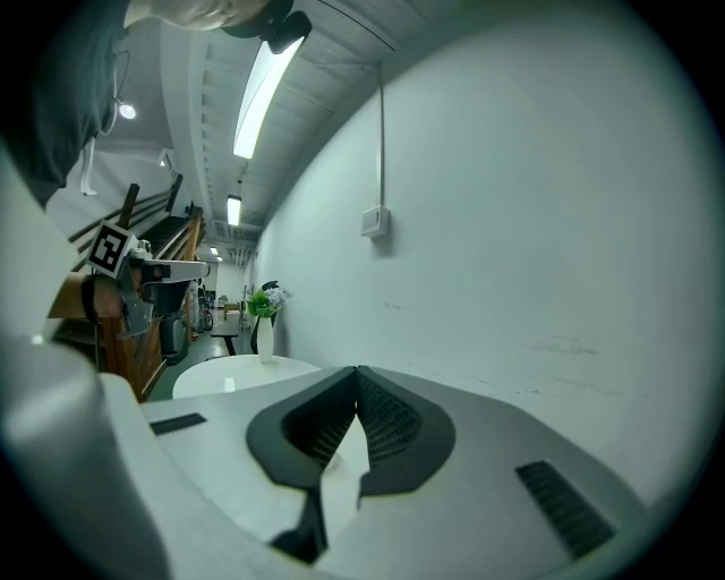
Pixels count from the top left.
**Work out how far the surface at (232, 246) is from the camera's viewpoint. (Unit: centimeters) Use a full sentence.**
Relative to the camera, the surface at (232, 246) sits at a depth of 380.5 cm.

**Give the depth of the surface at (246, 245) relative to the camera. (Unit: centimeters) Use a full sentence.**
Measured from the camera, the surface at (246, 245) is 376.2 cm away.

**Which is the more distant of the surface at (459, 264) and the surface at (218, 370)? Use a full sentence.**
Of the surface at (459, 264) and the surface at (218, 370), the one with the larger depth is the surface at (218, 370).

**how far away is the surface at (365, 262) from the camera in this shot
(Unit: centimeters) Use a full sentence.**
Measured from the camera, the surface at (365, 262) is 58.6 cm away.

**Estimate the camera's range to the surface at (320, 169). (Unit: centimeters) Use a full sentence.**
Seen from the camera, the surface at (320, 169) lies at a depth of 102.6 cm.

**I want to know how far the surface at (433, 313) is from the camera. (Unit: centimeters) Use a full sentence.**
The surface at (433, 313) is at a depth of 38.3 cm.

